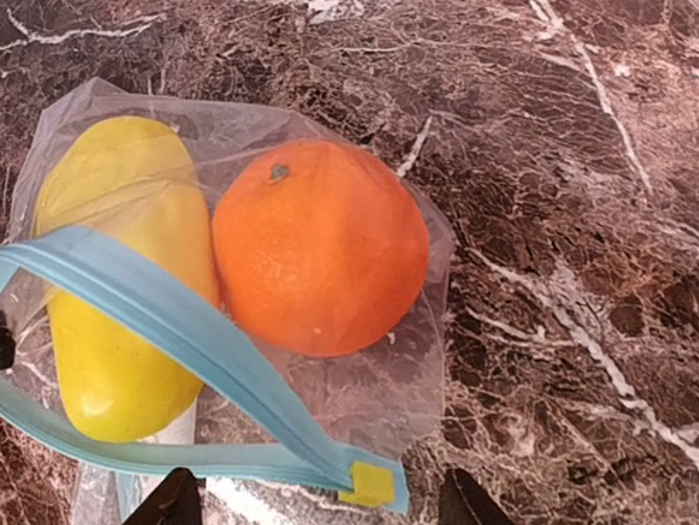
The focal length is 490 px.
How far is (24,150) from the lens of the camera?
0.938 ft

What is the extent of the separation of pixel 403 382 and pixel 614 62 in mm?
181

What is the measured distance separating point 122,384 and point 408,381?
0.383 feet

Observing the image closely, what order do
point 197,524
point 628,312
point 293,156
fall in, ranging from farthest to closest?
point 628,312
point 293,156
point 197,524

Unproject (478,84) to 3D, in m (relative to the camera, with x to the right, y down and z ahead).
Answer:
(0.062, -0.083, 0.214)

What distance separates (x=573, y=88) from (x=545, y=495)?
0.592 feet

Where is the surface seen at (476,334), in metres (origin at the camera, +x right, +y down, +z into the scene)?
(0.052, 0.030, 0.194)

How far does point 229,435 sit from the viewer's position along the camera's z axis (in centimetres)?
21.1

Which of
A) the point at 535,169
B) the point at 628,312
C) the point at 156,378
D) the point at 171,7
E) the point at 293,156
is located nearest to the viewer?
the point at 156,378

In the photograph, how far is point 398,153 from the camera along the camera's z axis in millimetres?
217

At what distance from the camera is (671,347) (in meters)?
0.17

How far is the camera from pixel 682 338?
0.562 feet

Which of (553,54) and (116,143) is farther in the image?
(553,54)

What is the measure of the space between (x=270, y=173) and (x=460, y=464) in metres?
0.14

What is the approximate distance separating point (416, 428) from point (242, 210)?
0.11 meters

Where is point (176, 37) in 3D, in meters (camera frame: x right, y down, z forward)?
(-0.107, -0.141, 0.267)

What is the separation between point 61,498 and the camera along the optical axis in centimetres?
22.7

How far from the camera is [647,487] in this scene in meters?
0.16

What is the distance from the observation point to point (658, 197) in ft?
0.60

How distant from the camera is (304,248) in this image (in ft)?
0.45

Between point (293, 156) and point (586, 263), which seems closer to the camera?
point (293, 156)

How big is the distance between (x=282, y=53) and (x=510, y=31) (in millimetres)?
121

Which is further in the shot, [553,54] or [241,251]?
[553,54]
